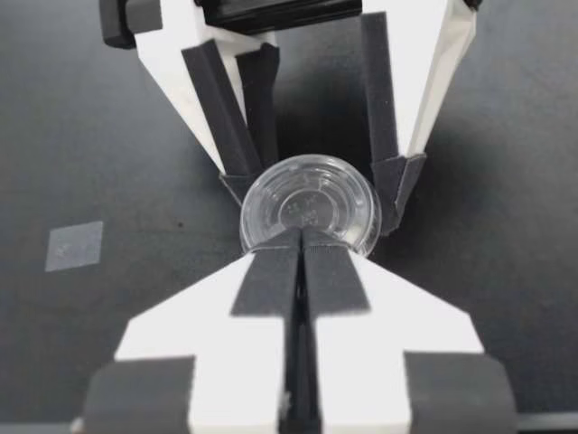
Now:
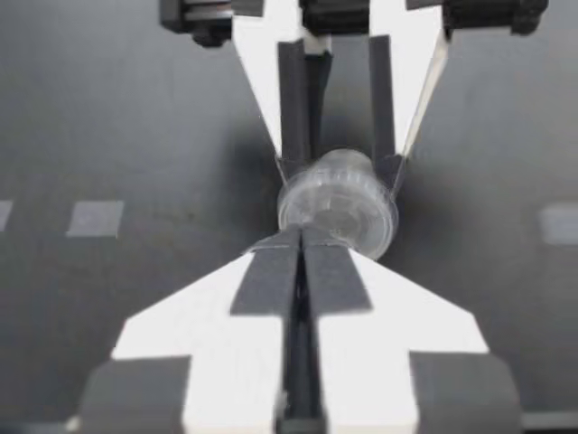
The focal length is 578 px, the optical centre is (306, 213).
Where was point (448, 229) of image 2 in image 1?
[481, 191]
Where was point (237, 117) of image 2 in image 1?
hidden
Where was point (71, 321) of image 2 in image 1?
[61, 368]
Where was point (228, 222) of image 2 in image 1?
[222, 225]
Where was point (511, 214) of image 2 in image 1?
[557, 161]
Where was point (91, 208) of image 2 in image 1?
[68, 233]
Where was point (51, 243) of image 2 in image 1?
[30, 281]
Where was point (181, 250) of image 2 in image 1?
[172, 267]
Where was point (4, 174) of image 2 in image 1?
out of view
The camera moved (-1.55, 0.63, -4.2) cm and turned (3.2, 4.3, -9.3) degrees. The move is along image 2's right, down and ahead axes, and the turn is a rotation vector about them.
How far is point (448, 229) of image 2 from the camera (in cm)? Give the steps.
In image 1: (481, 191)
Lens distortion: small
Without the rotation = (481, 191) rotated by (-3.2, -4.3, 9.3) degrees = (434, 248)
Parallax in y = 248 - 229 = 19 px
Pixels from centre = 248 - 213 = 35 px
Depth = (focal length · move down - pixels from centre · move ahead) / parallax = (578 · 0.63 - 35 · (-4.2)) / 19 = (364.14 - (-147)) / 19 = 511.14 / 19 = 26.9 cm
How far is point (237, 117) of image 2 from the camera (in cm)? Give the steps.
In image 1: hidden, so can't triangulate
Depth ≈ 30.1 cm
